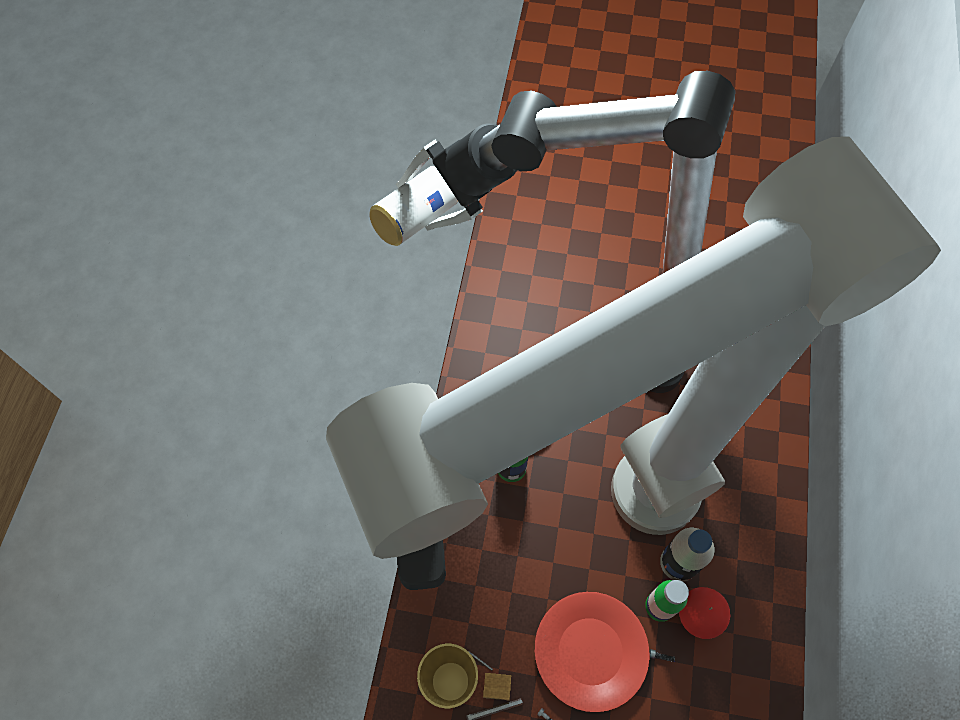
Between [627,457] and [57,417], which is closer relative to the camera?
[627,457]

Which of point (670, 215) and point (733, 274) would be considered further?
point (670, 215)

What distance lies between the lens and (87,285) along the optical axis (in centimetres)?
246.9

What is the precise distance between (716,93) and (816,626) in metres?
1.016

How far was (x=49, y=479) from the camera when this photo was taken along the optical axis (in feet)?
7.284

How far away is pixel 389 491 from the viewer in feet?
2.194

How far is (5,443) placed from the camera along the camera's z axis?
2095mm

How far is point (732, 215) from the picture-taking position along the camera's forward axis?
153.4cm

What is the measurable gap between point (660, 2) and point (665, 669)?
1.311 metres

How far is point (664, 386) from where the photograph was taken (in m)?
1.359

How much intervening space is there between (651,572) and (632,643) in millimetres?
110

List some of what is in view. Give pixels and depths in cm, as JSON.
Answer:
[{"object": "bottle", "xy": [687, 554], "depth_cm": 116.0}, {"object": "plate", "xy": [592, 651], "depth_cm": 121.3}]

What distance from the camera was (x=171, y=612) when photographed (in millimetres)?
2074

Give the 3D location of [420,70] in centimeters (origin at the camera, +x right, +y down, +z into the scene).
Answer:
(-19.7, -95.9, 281.1)

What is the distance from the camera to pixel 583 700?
3.859 ft

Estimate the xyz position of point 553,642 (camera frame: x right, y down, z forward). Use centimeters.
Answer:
(10.5, 40.5, 121.5)

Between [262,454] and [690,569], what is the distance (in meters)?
1.376

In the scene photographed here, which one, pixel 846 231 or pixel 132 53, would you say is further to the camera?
pixel 132 53
